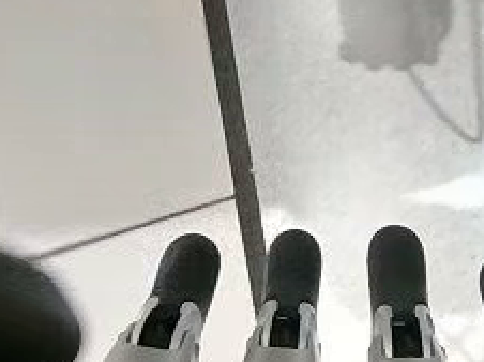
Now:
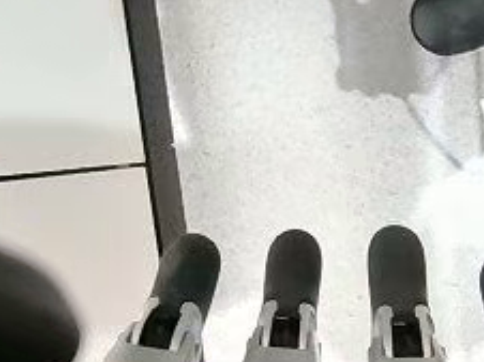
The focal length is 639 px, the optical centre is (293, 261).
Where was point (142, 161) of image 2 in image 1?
[231, 194]
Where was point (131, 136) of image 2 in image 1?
[219, 168]
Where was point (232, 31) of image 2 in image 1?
[308, 58]
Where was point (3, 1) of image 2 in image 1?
[112, 60]
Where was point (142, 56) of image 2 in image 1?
[225, 91]
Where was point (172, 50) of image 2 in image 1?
[248, 79]
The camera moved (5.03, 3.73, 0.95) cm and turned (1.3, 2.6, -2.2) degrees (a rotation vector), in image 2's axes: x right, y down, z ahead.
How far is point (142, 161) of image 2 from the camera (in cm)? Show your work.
In image 1: (231, 194)
Lens distortion: small
With the camera's turn undone = (231, 194) rotated by (-1.3, -2.6, 2.2) degrees = (204, 205)
Disparity in x = 204 − 142 = 62 px
Pixels from centre = 204 − 293 = -89 px
Depth = (focal length × move right − pixels from centre × move ahead) / disparity = (639 × 5.03 − (-89) × 0.95) / 62 = (3214.17 − (-84.55)) / 62 = 3298.72 / 62 = 53.2 cm
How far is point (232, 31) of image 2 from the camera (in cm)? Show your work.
In image 1: (308, 58)
Lens distortion: small
With the camera's turn undone = (308, 58) rotated by (-1.3, -2.6, 2.2) degrees = (286, 74)
Disparity in x = 286 − 232 = 54 px
Pixels from centre = 286 − 293 = -7 px
Depth = (focal length × move right − pixels from centre × move ahead) / disparity = (639 × 5.03 − (-7) × 0.95) / 54 = (3214.17 − (-6.65)) / 54 = 3220.82 / 54 = 59.6 cm
